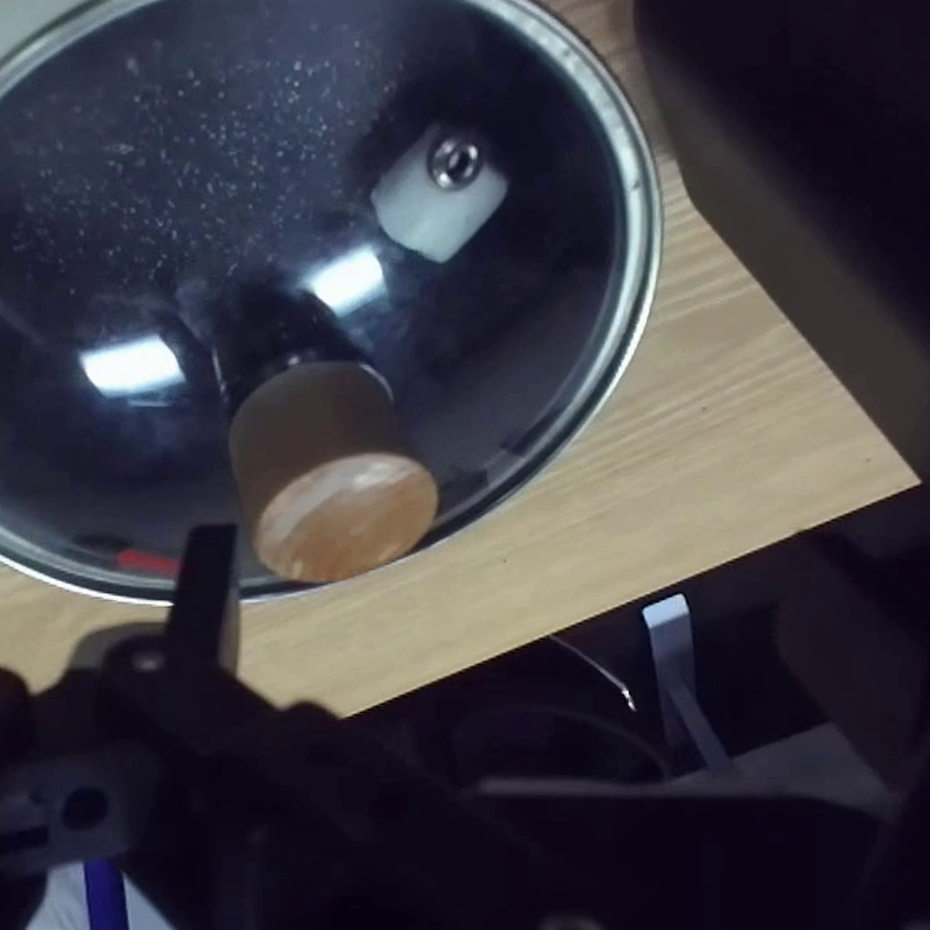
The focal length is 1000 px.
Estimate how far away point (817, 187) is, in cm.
19.7
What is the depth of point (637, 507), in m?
0.450
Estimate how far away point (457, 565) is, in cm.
44.4
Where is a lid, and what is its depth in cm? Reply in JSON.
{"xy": [297, 168], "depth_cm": 18.1}
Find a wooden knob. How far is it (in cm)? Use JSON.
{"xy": [340, 495], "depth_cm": 17.7}
